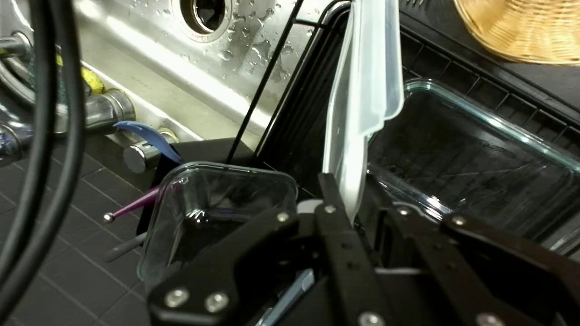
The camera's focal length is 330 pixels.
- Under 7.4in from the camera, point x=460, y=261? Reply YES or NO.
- YES
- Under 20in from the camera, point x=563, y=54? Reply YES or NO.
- YES
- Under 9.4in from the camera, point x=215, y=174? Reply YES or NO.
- NO
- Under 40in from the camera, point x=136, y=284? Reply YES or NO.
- YES
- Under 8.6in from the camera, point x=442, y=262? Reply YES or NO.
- YES
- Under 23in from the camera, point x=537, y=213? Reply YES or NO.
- YES
